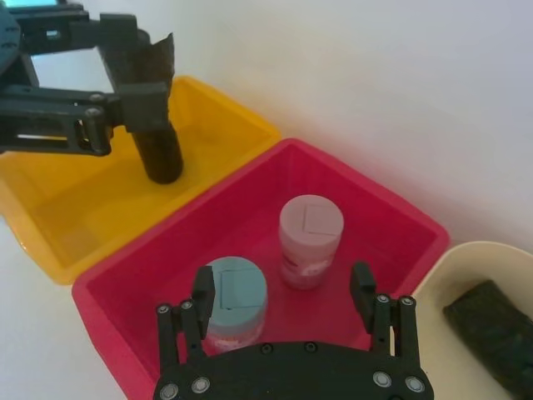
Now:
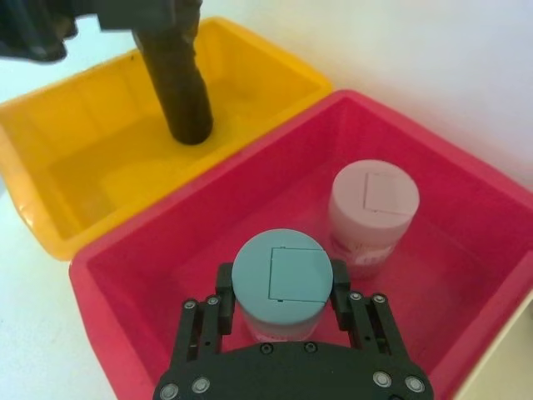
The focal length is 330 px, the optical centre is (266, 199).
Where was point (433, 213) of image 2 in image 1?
[364, 233]
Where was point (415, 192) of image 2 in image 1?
[340, 217]
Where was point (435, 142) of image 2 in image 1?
[359, 178]
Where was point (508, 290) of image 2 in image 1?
[406, 285]
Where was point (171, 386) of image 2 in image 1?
on the gripper
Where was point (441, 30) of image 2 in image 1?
[358, 95]
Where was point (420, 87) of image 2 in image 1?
[348, 134]
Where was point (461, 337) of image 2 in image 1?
hidden
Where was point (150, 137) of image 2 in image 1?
[127, 178]
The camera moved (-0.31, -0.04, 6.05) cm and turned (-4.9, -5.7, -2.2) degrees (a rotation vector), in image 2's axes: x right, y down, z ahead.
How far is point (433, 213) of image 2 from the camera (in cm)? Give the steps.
Match in image 1: (364, 233)
Lens distortion: small
With the camera's turn undone = (364, 233) rotated by (4.9, 5.7, 2.2) degrees = (399, 210)
Shift in x = 399 - 433 = -34 px
Pixels from centre = 399 - 266 = 133 px
Depth = (focal length * move right - pixels from centre * move ahead) / shift = (330 * (-0.31) - 133 * 6.05) / (-34) = (-102.3 - 804.65) / (-34) = -906.95 / (-34) = 26.7 cm
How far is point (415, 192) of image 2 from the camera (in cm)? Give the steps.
Match in image 1: (340, 217)
Lens distortion: small
With the camera's turn undone = (340, 217) rotated by (4.9, 5.7, 2.2) degrees = (375, 192)
Shift in x = 375 - 415 = -40 px
Pixels from centre = 375 - 266 = 109 px
Depth = (focal length * move right - pixels from centre * move ahead) / shift = (330 * (-0.31) - 109 * 6.05) / (-40) = (-102.3 - 659.45) / (-40) = -761.75 / (-40) = 19.0 cm
